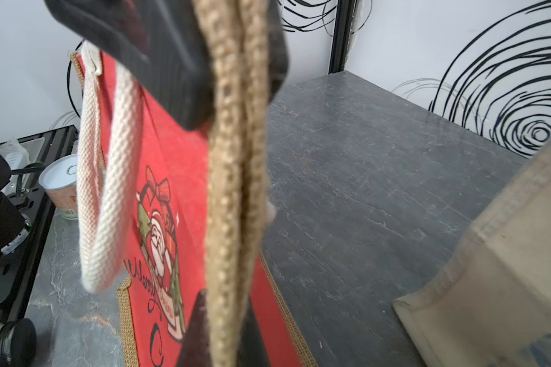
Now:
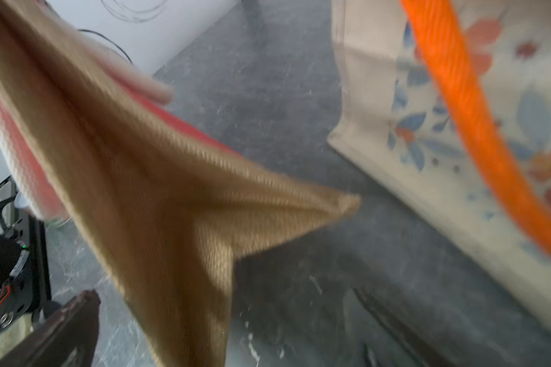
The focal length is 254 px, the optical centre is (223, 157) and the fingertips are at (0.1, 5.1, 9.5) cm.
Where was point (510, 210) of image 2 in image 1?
out of view
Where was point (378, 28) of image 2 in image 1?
out of view
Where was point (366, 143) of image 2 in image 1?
[447, 346]
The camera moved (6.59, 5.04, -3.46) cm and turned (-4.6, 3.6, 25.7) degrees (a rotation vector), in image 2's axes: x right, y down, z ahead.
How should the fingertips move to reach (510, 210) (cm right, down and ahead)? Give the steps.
Match in image 1: out of view, so can't triangulate
Depth ≈ 11.4 cm
Right of the camera ≈ 13.0 cm
Down from the camera ≈ 2.2 cm
Offset = (right, down, depth) - fingertips = (13.0, 2.2, 11.4) - (0.1, 5.1, 9.5) = (12.9, -2.9, 1.9) cm
Between the fingers? no
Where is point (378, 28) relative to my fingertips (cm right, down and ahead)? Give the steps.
Match in image 1: out of view, so can't triangulate
Depth ≈ 18.5 cm
Right of the camera ≈ 11.4 cm
Down from the camera ≈ -8.8 cm
Offset = (right, down, depth) - fingertips = (11.4, -8.8, 18.5) - (0.1, 5.1, 9.5) = (11.3, -13.9, 9.0) cm
Between the fingers? no
